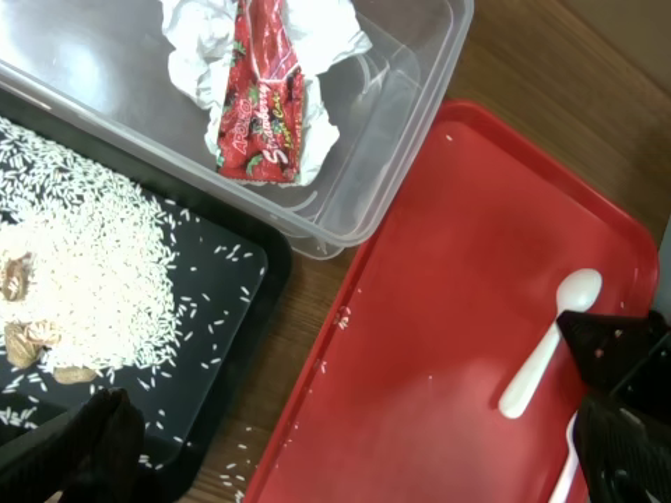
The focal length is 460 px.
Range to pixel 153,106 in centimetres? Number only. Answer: 31.7
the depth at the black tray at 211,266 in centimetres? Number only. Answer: 32.2
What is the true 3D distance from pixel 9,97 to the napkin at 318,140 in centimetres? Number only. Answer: 18.8
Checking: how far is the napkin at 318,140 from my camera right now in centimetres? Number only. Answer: 32.2
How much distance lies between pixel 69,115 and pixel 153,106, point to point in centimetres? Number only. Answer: 5.7
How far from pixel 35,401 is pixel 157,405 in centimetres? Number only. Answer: 7.0
